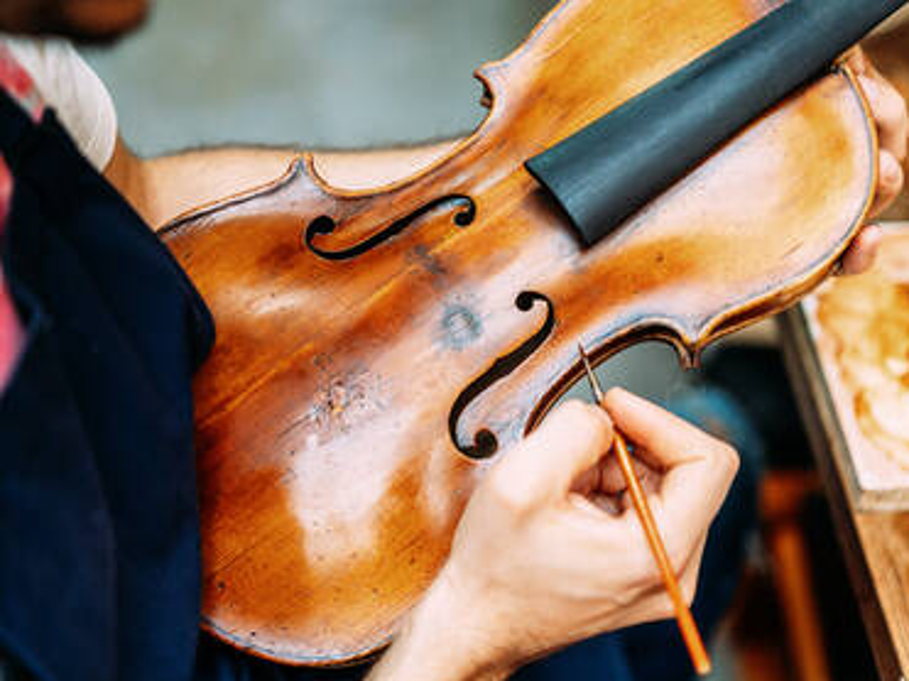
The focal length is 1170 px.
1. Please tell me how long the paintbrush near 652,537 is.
12.6 centimetres.
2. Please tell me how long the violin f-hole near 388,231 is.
8.1 centimetres.
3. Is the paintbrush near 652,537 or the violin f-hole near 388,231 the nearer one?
The paintbrush.
